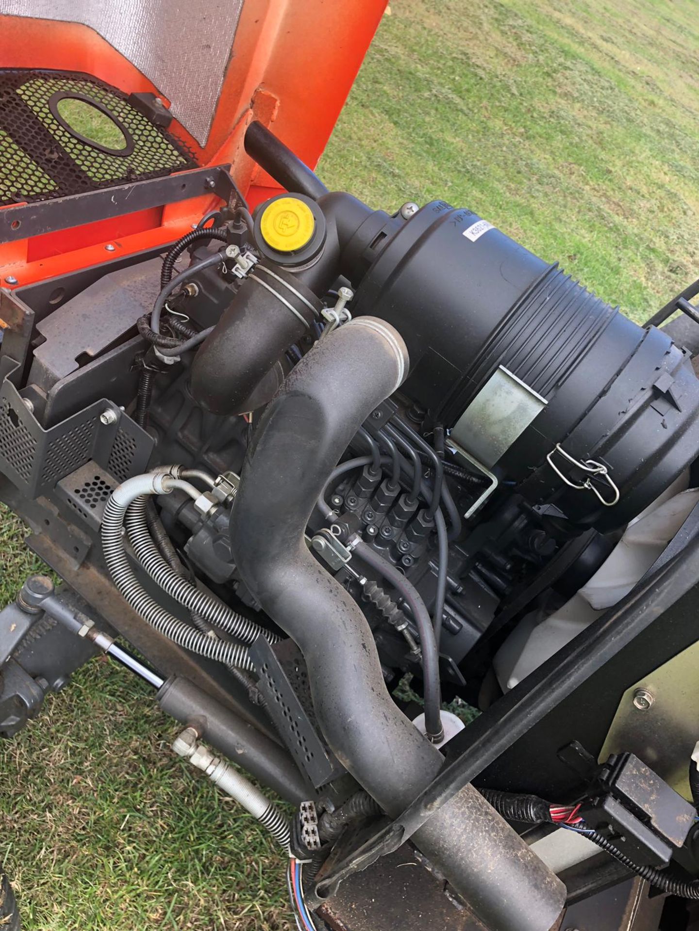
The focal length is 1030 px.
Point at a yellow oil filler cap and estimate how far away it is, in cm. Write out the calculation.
Location: (287, 224)
Edge pixels: (268, 244), (307, 205)
Apparent size = sqrt((307 - 268)**2 + (244 - 205)**2) = 55 px
Real size ~ 5.2 cm
Distance from the camera = focal length * real size / apparent size = 1030 * 5.2 / 55 = 97.4 cm
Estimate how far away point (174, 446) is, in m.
1.128
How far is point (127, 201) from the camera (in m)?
1.108
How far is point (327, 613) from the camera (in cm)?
82.3
